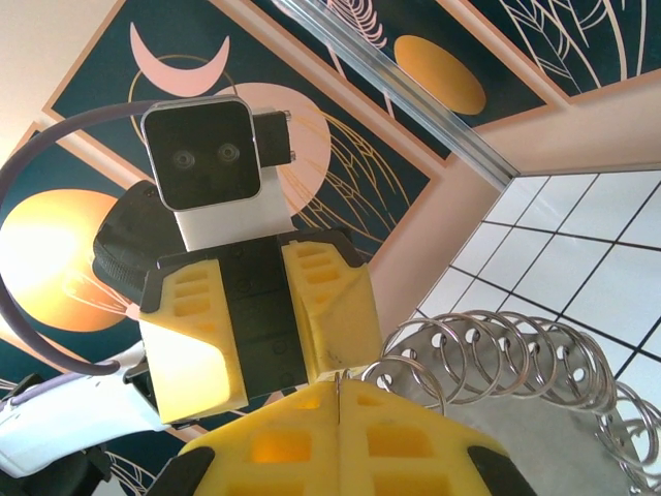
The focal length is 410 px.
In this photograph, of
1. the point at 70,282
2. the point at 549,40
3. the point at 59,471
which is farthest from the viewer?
the point at 70,282

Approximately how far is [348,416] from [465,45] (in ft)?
1.910

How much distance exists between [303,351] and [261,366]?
20 mm

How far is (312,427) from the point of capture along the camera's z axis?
0.228ft

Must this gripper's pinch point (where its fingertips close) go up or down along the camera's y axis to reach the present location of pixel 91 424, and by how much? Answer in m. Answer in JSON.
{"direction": "down", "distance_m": 0.097}

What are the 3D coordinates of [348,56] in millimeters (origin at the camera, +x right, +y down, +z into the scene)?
(33, -347, 721)

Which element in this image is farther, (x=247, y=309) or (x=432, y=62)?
(x=432, y=62)

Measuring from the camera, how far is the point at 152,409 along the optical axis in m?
0.286

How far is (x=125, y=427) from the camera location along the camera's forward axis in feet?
0.999

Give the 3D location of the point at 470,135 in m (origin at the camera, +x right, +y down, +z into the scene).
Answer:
(0.260, -0.215, 0.753)

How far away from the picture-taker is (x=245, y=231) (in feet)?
0.596

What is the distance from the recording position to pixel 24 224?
0.700m

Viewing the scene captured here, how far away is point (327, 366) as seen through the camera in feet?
0.353

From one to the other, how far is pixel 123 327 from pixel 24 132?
371 millimetres

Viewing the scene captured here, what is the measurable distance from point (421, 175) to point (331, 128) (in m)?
0.195

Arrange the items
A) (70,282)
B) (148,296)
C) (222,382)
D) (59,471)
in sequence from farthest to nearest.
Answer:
(70,282) > (59,471) > (148,296) > (222,382)

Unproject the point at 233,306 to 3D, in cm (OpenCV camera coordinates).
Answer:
(-4.2, 2.3, 17.7)

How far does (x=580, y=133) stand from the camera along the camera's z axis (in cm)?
53.9

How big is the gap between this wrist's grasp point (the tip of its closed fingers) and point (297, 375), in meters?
0.091

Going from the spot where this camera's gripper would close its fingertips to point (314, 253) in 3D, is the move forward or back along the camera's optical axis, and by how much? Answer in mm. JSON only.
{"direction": "forward", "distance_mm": 63}

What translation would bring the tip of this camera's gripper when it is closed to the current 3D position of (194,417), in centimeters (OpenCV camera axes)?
(-4.2, 1.4, 2.7)

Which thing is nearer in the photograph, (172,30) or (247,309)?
(247,309)

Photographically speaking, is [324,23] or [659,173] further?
[324,23]

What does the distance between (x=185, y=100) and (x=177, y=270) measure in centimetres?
6.9

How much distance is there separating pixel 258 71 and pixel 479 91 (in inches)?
14.80

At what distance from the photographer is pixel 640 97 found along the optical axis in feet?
1.381

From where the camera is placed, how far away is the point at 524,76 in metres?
0.514
